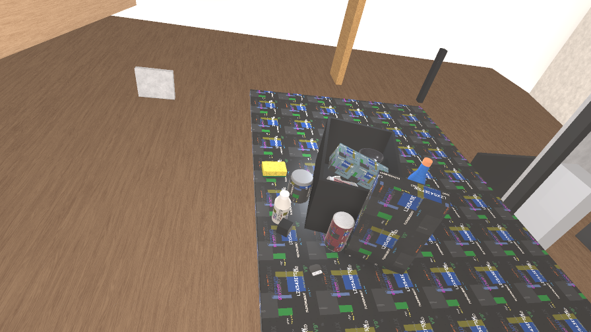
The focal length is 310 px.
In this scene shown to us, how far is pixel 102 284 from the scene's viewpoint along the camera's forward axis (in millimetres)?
1603

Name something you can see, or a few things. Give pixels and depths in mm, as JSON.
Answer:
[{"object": "block", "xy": [284, 227], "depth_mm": 966}, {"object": "box", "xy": [354, 166], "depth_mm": 1023}, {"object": "can", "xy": [339, 231], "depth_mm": 912}, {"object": "sponge", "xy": [274, 169], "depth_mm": 1180}]

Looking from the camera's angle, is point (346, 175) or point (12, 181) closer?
point (346, 175)

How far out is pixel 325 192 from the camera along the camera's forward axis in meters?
0.915

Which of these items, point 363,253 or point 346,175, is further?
point 346,175

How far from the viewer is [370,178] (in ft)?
3.429

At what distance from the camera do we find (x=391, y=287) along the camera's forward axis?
913 millimetres

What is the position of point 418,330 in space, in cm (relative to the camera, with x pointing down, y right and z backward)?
(44.0, 32.9, -82.8)

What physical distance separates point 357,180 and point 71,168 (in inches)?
82.49

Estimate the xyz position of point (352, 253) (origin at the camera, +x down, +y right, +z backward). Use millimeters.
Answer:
(275, 178, -967)

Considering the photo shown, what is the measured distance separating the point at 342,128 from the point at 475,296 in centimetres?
70.2

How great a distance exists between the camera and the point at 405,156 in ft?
4.828

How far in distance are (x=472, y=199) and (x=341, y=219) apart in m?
0.724

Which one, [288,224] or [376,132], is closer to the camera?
[288,224]

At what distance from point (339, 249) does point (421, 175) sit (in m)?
0.391

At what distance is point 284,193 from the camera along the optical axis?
966 mm

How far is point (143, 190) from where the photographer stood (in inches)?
83.73

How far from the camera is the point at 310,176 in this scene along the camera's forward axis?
3.537 ft
